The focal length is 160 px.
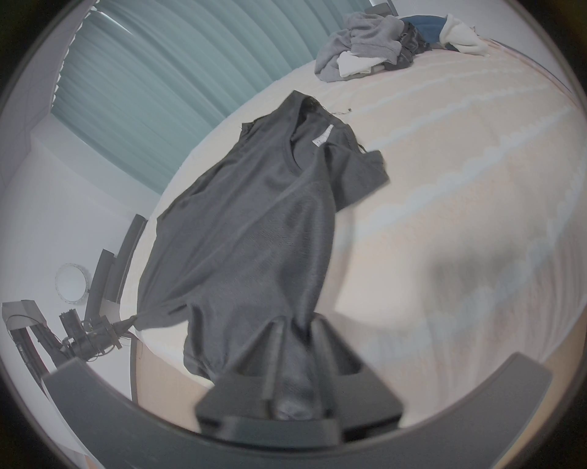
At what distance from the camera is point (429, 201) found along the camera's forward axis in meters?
0.085

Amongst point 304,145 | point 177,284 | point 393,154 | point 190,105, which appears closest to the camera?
point 393,154

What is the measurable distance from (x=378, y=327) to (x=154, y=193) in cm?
295.7

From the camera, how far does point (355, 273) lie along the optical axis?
94 millimetres

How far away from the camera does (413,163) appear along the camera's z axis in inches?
4.02

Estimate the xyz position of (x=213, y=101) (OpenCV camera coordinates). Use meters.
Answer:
(-0.733, -1.224, 1.091)

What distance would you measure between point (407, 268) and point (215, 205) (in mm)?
255

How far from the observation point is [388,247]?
9.0cm

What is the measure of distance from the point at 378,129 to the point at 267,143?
161 mm

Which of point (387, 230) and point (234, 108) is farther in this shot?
point (234, 108)

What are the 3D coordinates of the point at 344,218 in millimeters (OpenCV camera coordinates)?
(41, -13, 121)

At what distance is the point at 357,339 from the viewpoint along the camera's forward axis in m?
0.075

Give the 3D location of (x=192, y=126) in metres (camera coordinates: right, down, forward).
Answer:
(-1.032, -1.108, 1.253)

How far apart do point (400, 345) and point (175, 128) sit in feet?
6.917

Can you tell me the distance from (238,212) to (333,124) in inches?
6.39

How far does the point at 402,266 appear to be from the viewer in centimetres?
8.0

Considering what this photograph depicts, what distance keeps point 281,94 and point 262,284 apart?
0.595m

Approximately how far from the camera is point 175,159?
1546 millimetres

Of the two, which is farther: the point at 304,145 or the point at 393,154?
the point at 304,145

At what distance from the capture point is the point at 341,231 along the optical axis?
4.76 inches

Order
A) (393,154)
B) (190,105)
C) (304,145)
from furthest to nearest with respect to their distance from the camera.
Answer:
(190,105) → (304,145) → (393,154)

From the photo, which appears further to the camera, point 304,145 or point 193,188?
point 193,188

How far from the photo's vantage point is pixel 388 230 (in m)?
0.094
